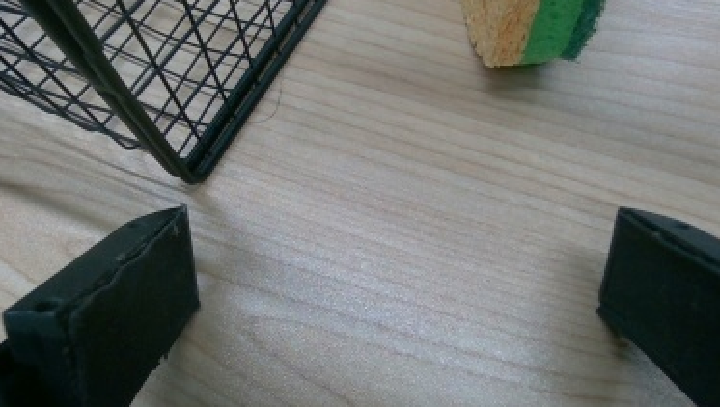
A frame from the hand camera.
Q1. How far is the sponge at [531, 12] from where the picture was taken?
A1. 10.2cm.

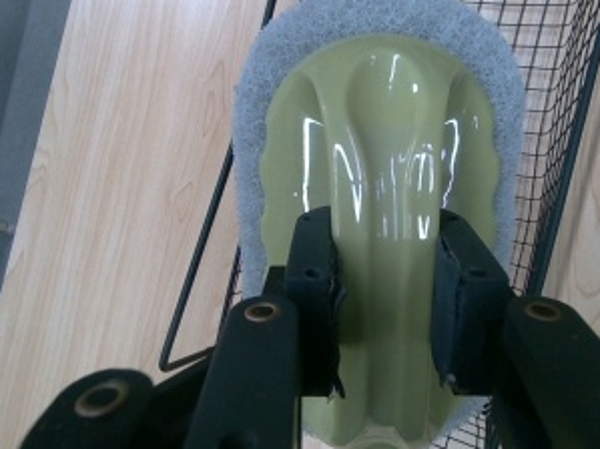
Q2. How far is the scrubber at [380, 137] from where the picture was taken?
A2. 8.6cm.

